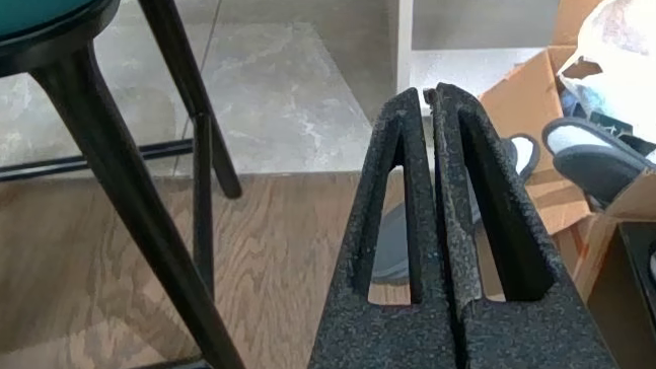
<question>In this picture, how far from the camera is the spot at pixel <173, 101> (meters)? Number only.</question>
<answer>1.150</answer>
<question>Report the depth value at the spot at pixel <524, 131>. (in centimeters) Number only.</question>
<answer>78.2</answer>
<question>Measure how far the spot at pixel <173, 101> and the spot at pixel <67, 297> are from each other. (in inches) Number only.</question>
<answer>15.5</answer>
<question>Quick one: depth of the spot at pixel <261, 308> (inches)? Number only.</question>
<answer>33.8</answer>
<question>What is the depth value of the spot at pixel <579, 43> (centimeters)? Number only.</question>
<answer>75.3</answer>
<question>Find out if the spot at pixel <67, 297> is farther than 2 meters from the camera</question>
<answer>nope</answer>
